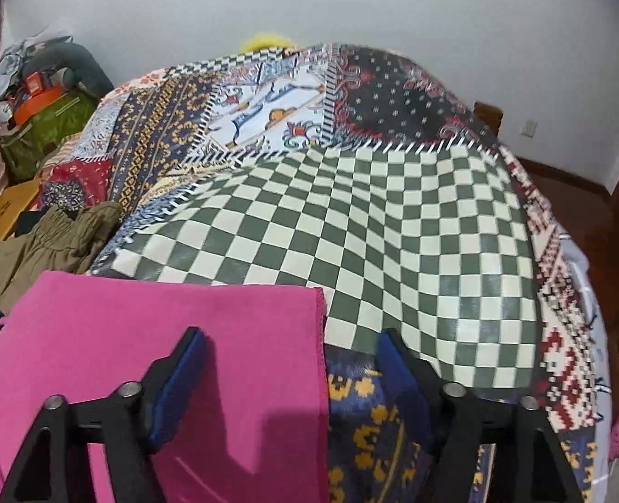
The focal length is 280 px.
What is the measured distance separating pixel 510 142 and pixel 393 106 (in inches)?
51.87

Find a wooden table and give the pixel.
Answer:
[0, 214]

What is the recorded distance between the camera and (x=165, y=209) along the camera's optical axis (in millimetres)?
176

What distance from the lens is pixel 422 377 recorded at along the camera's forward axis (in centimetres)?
8.0

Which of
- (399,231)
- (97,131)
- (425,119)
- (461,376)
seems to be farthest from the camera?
(97,131)

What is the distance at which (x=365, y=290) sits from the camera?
14.9 cm

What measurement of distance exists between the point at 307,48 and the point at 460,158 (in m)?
0.34

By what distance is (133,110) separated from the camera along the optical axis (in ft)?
1.25

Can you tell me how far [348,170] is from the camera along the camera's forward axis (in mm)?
238

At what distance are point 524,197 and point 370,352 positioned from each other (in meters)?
0.19

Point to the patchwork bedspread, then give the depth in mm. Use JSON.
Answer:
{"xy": [390, 251], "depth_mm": 183}

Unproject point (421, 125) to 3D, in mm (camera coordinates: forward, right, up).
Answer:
(244, 111, 123)

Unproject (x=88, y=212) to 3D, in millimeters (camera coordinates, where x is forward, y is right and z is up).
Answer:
(216, -217, 41)

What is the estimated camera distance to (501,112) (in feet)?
1.58

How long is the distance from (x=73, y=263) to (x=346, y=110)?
1.036 feet

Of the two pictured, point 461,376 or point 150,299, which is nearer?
point 150,299

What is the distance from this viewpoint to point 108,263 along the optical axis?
0.412ft

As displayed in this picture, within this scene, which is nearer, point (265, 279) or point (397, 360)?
point (397, 360)

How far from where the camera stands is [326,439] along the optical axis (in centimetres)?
10.5
